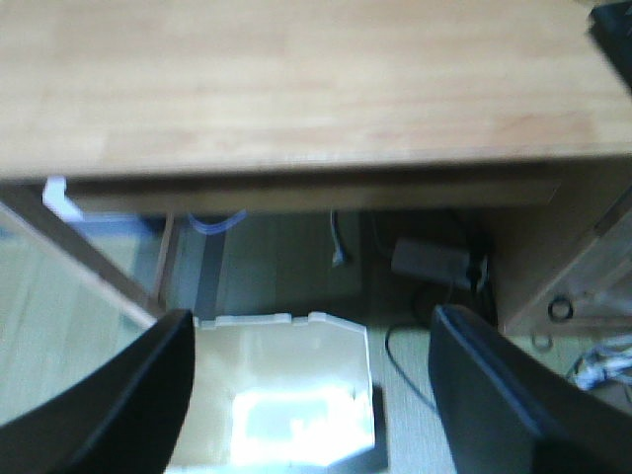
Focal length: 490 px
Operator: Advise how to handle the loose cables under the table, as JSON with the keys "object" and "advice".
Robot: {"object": "loose cables", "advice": "Move slowly around them and avoid snagging or pulling, as they may be plugged in."}
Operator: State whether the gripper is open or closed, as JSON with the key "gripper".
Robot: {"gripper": "open"}
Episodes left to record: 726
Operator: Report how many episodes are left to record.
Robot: 726 episodes
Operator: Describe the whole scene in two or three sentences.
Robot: A light wooden tabletop runs across the top of a blurry view, with a shadowy space beneath it holding several cables and a dark box-like item. Two dark gripper fingers reach in from the bottom, with a pale cream object between and beyond them. The floor is greyish, and more loose cords lie at the right.
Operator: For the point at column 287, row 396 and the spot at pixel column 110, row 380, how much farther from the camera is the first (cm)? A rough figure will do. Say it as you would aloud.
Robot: eighty-seven centimetres
